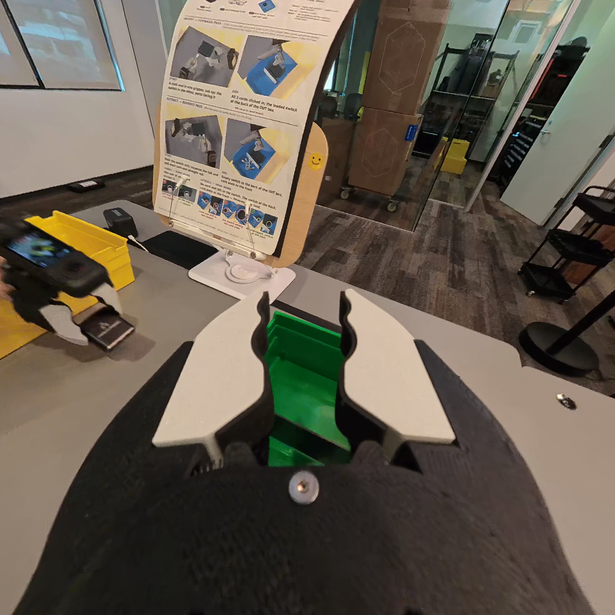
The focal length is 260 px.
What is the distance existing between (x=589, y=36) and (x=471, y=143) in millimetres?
1652

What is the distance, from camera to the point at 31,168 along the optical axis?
222.0cm

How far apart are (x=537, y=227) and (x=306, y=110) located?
4.11 m

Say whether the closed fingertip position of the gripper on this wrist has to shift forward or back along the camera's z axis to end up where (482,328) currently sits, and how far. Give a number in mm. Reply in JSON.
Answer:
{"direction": "forward", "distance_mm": 1544}

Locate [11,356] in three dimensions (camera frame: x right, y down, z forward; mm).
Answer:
(-478, 78, 416)

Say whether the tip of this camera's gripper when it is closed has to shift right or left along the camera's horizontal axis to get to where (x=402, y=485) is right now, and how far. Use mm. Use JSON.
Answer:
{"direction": "right", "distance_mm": 20}

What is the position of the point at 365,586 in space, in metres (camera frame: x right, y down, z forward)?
(0.009, 0.042, 0.039)

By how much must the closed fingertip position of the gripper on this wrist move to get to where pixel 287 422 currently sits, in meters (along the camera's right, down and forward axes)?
(-0.023, 0.149, 0.174)

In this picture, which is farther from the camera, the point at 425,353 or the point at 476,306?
the point at 476,306

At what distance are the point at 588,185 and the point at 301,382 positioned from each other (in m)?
4.11

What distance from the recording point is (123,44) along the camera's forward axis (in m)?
2.50

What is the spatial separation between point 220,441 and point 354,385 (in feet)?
0.13

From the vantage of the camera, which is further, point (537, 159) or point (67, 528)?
point (537, 159)

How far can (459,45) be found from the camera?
408.2 centimetres

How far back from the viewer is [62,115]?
228.4 cm

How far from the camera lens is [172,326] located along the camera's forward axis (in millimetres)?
500

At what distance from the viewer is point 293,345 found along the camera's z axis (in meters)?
0.44

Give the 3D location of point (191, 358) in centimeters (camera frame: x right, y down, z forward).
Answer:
(-3.9, 1.7, 8.6)

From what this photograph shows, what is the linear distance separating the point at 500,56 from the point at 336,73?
8.705ft

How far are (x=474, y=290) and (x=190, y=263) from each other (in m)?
2.11

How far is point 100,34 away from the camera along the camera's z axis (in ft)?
7.76

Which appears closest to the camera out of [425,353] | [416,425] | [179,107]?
[416,425]

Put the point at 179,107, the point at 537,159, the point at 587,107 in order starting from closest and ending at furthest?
the point at 179,107, the point at 587,107, the point at 537,159

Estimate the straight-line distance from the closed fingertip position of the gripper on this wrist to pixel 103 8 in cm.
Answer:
383.7

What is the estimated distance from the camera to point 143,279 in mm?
589

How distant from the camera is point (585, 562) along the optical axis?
12.87 inches

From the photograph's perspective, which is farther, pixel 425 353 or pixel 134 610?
pixel 425 353
